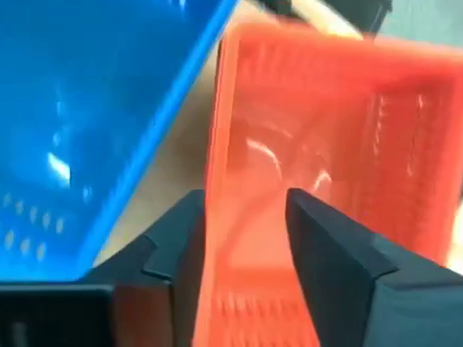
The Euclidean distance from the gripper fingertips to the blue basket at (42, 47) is 169 millimetres.
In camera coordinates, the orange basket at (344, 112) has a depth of 234 millimetres.
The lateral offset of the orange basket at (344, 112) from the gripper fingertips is 69 millimetres right.
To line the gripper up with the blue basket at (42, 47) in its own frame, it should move 115 millimetres left and 39 millimetres up.
